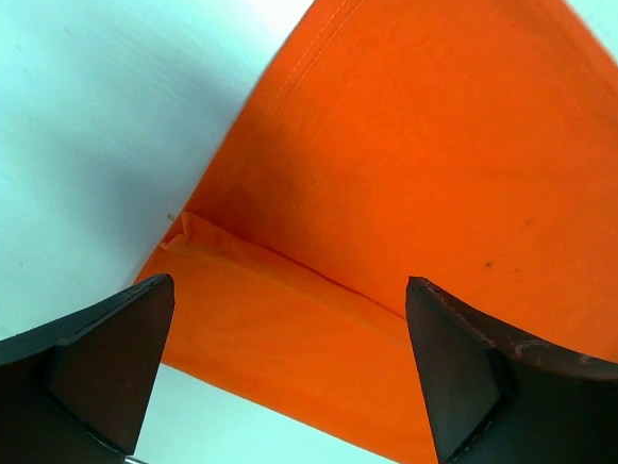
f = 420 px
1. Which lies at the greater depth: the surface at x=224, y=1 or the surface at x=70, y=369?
Farther: the surface at x=224, y=1
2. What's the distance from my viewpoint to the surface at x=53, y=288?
The surface at x=53, y=288 sits about 260 millimetres away.
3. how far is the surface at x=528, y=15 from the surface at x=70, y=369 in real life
About 252 millimetres, straight-line.
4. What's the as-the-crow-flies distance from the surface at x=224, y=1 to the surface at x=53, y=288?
That's roughly 200 millimetres.
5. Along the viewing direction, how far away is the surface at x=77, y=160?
It's roughly 226 millimetres from the lens.
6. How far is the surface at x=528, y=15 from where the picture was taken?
Approximately 217 millimetres.
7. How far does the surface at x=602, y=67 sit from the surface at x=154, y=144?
Approximately 250 millimetres.
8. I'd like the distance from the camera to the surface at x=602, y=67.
232 millimetres or so.
